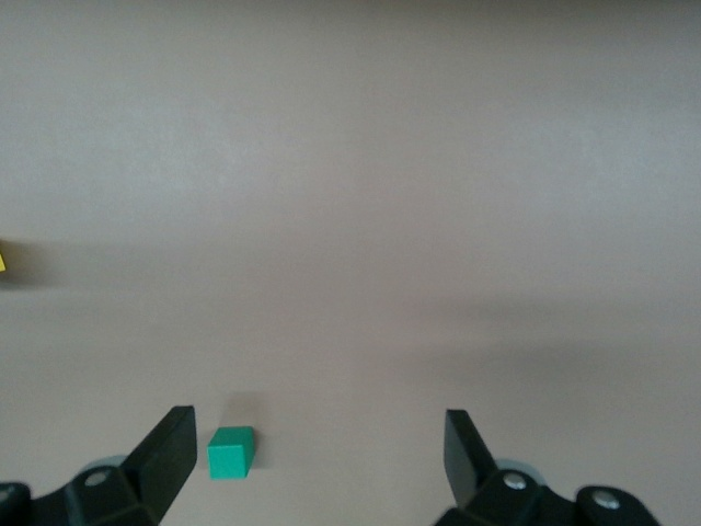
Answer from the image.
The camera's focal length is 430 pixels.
Not the length, the width: how wide is the blue block? Answer: 60 mm
